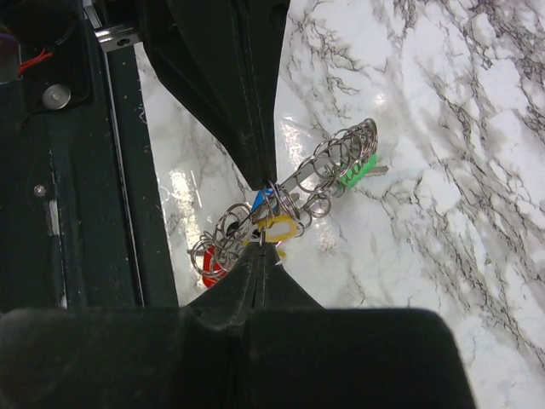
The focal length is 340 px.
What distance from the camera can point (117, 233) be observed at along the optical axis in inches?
12.50

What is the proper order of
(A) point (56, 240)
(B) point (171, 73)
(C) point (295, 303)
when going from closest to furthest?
(C) point (295, 303), (B) point (171, 73), (A) point (56, 240)

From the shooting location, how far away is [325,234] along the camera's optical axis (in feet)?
1.001

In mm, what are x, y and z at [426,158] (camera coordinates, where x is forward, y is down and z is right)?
(318, -45, 145)

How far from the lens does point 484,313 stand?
28.2cm

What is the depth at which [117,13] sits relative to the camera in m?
0.141

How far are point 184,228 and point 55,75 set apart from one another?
22.4 cm

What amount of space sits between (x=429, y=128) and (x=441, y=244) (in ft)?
0.375

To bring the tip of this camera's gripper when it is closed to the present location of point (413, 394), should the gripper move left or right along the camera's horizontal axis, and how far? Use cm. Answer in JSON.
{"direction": "right", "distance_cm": 1.8}

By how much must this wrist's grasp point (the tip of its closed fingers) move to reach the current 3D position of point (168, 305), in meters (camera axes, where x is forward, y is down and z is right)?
(0.151, 0.069, -0.090)

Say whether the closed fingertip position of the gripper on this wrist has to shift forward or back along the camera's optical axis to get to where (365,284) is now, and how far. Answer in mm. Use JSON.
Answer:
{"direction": "forward", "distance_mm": 144}

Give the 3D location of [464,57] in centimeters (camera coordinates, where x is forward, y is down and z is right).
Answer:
(34.2, -15.4, 19.6)

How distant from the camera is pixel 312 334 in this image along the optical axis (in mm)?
32

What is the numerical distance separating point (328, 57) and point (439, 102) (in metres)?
0.122

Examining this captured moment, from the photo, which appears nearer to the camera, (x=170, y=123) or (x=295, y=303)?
(x=295, y=303)

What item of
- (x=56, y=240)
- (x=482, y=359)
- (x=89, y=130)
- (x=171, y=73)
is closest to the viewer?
(x=171, y=73)

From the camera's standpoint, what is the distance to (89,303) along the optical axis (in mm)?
301

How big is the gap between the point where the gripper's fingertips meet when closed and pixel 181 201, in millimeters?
192

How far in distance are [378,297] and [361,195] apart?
93 mm

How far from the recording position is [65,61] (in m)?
0.358

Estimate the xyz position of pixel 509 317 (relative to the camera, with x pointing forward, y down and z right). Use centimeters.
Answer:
(28.0, 9.4, 19.9)

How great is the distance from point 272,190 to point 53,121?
300 mm

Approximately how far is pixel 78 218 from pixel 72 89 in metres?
0.141

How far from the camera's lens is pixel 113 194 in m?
0.328

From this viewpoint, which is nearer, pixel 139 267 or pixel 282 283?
pixel 282 283

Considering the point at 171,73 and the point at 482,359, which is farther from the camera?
the point at 482,359

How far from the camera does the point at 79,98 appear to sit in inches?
13.66
